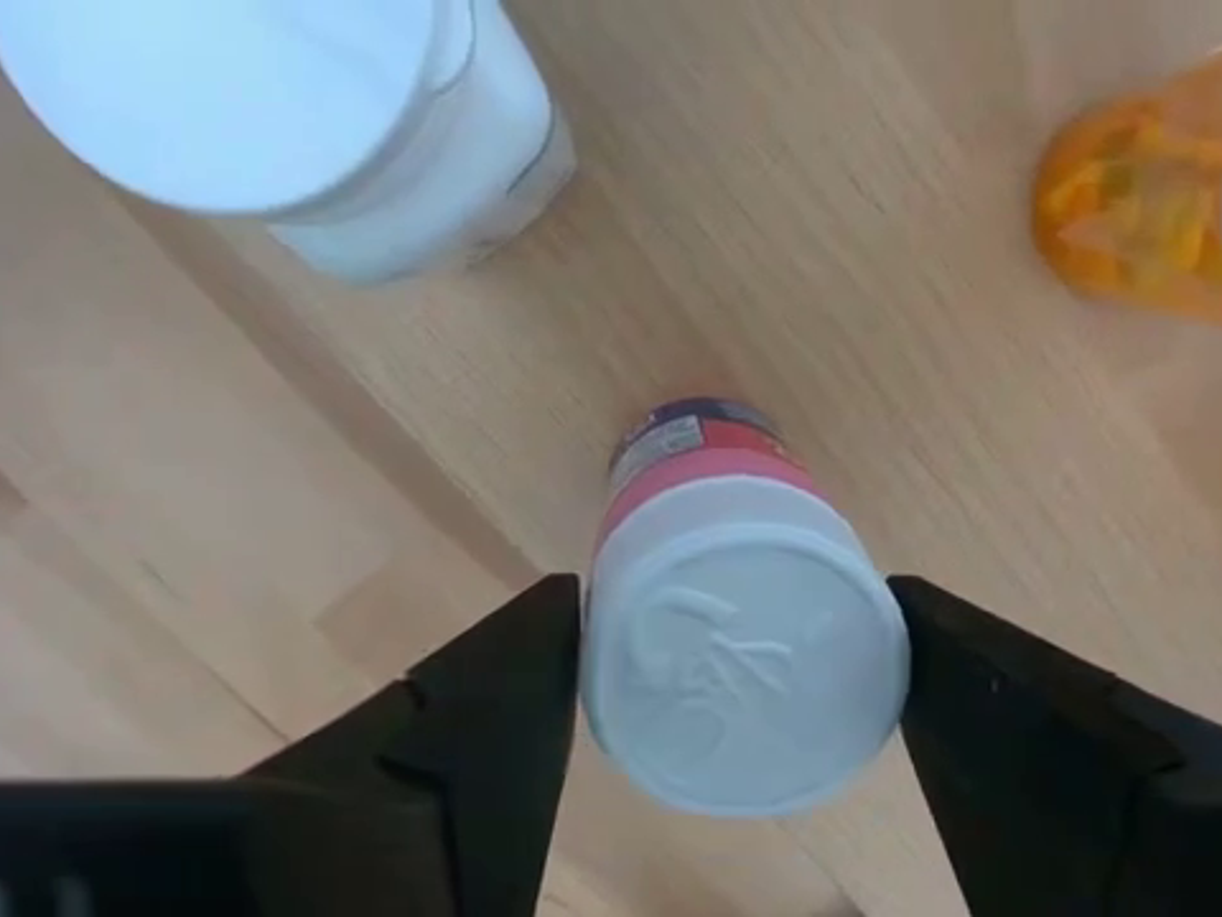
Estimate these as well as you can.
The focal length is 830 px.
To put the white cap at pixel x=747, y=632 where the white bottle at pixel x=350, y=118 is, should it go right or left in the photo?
Left
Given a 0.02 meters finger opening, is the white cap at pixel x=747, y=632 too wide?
Yes
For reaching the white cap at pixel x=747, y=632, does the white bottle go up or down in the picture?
Down
